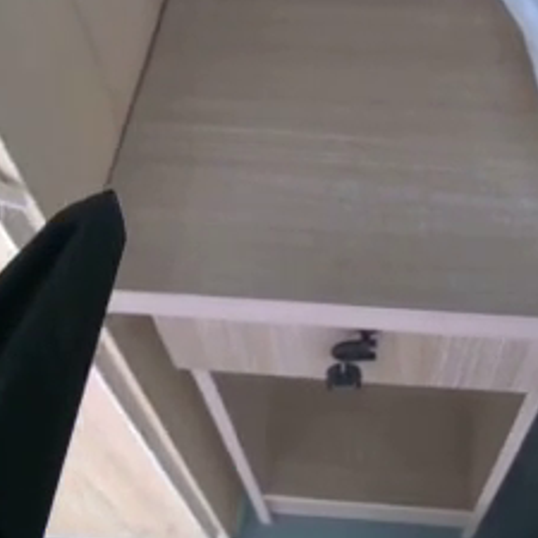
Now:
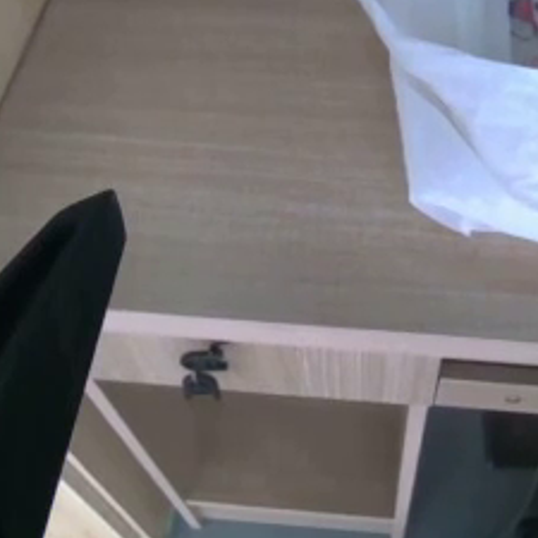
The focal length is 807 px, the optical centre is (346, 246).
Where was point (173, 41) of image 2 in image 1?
[298, 35]
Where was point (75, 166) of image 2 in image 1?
[218, 158]
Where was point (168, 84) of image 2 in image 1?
[299, 78]
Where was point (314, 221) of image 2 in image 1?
[463, 211]
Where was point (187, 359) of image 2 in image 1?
[339, 349]
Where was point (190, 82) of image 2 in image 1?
[320, 75]
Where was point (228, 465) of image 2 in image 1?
[304, 459]
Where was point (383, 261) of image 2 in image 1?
[537, 250]
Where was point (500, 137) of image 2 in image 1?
out of view
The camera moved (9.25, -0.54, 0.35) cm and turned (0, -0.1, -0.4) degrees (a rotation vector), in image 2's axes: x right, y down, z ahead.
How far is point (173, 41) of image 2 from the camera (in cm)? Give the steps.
Match in image 1: (298, 35)
Lens distortion: small
Without the rotation = (298, 35) rotated by (0, 0.1, 0.4) degrees = (301, 35)
Parallax in x = 301 − 173 = 128 px
Pixels from centre = 301 − 346 = -45 px
Depth = (focal length × move right − pixels from centre × move ahead) / parallax = (807 × 9.25 − (-45) × 0.35) / 128 = (7464.75 − (-15.75)) / 128 = 7480.5 / 128 = 58.4 cm
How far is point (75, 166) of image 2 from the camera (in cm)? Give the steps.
Match in image 1: (218, 158)
Lens distortion: small
Without the rotation = (218, 158) rotated by (0, 0.1, 0.4) degrees = (220, 157)
Parallax in x = 220 − 75 = 145 px
Pixels from centre = 220 − 346 = -126 px
Depth = (focal length × move right − pixels from centre × move ahead) / parallax = (807 × 9.25 − (-126) × 0.35) / 145 = (7464.75 − (-44.1)) / 145 = 7508.85 / 145 = 51.8 cm
